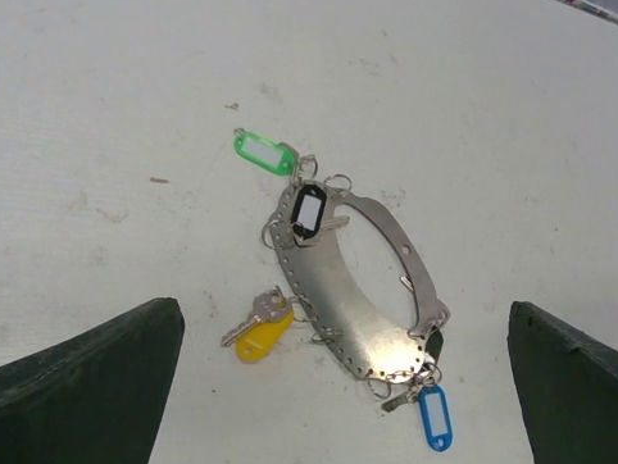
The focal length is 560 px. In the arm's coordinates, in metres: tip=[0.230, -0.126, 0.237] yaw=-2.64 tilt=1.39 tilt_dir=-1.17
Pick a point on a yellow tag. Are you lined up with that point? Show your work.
Yellow tag: pixel (258, 340)
Spot straight below the gripper: (167, 430)
Error right in the picture: about 0.047 m
Error up in the picture: about 0.060 m
Picture right, in the arm's axes = (cos(yaw), sin(yaw)) = (cos(-2.64), sin(-2.64)) = (-0.877, -0.481)
Picture up, in the arm's axes = (-sin(yaw), cos(yaw)) = (0.481, -0.877)
Move = error right * picture right + error up * picture up = 0.047 * (-0.877, -0.481) + 0.060 * (0.481, -0.877) = (-0.012, -0.075) m
Goal = tip + move = (0.230, -0.126) + (-0.012, -0.075) = (0.218, -0.201) m
Length of the move = sqrt((-0.012)^2 + (-0.075)^2) = 0.076 m
Lined up (within 0.02 m)? 0.076 >= 0.02, so no
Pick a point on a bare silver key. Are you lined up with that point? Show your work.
Bare silver key: pixel (268, 304)
Spot straight below the gripper: (167, 430)
Error right in the picture: about 0.052 m
Error up in the picture: about 0.087 m
Picture right, in the arm's axes = (cos(yaw), sin(yaw)) = (cos(-2.64), sin(-2.64)) = (-0.877, -0.481)
Picture up, in the arm's axes = (-sin(yaw), cos(yaw)) = (0.481, -0.877)
Move = error right * picture right + error up * picture up = 0.052 * (-0.877, -0.481) + 0.087 * (0.481, -0.877) = (-0.004, -0.101) m
Goal = tip + move = (0.230, -0.126) + (-0.004, -0.101) = (0.226, -0.227) m
Length of the move = sqrt((-0.004)^2 + (-0.101)^2) = 0.101 m
Lined up (within 0.02 m)? 0.101 >= 0.02, so no
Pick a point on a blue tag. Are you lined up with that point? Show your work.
Blue tag: pixel (431, 397)
Spot straight below the gripper: (167, 430)
Error right in the picture: about 0.186 m
Error up in the picture: about 0.040 m
Picture right, in the arm's axes = (cos(yaw), sin(yaw)) = (cos(-2.64), sin(-2.64)) = (-0.877, -0.481)
Picture up, in the arm's axes = (-sin(yaw), cos(yaw)) = (0.481, -0.877)
Move = error right * picture right + error up * picture up = 0.186 * (-0.877, -0.481) + 0.040 * (0.481, -0.877) = (-0.144, -0.125) m
Goal = tip + move = (0.230, -0.126) + (-0.144, -0.125) = (0.086, -0.251) m
Length of the move = sqrt((-0.144)^2 + (-0.125)^2) = 0.191 m
Lined up (within 0.02 m)? 0.191 >= 0.02, so no
